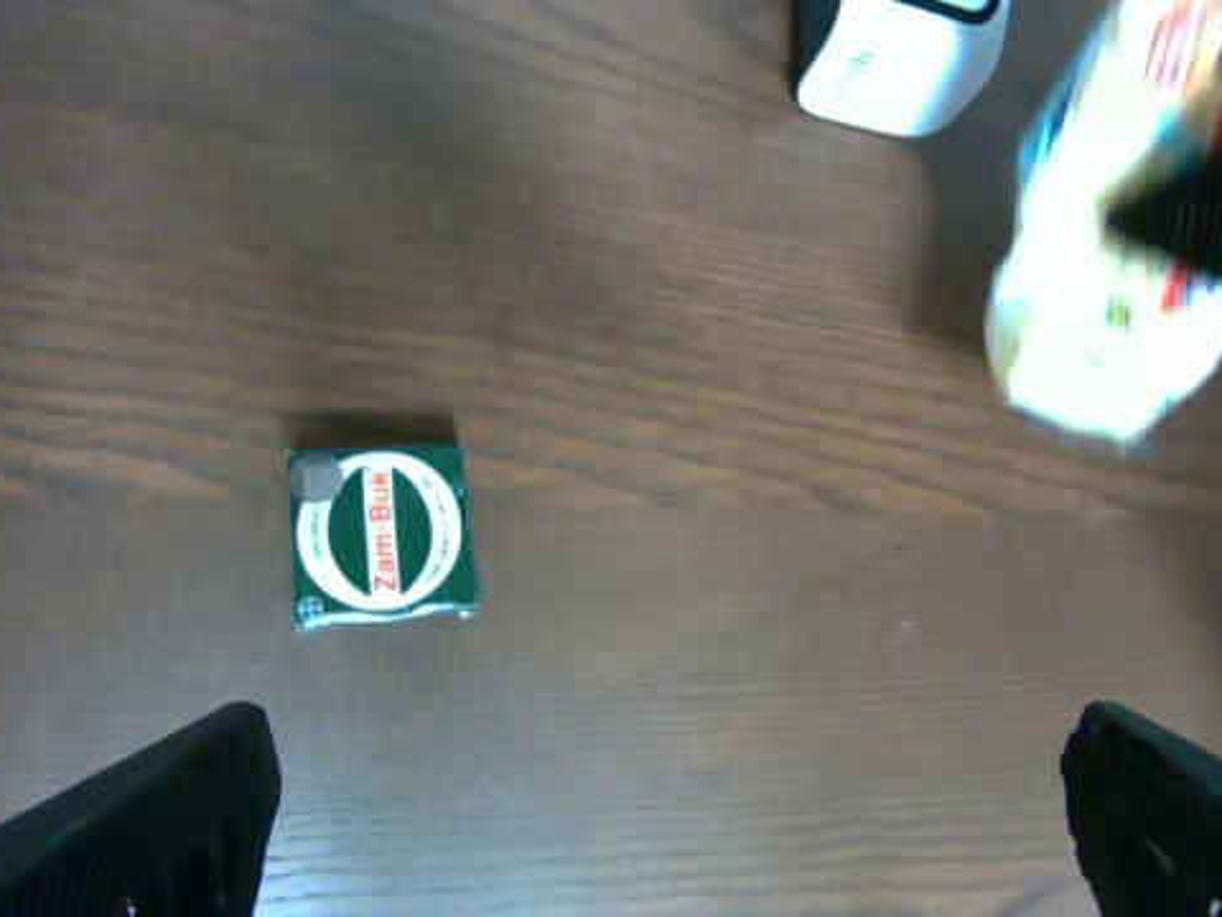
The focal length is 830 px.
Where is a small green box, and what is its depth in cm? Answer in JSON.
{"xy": [383, 513], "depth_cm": 29.5}
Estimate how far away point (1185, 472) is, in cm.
47.1
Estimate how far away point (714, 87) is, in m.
0.402
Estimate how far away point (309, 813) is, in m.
0.293
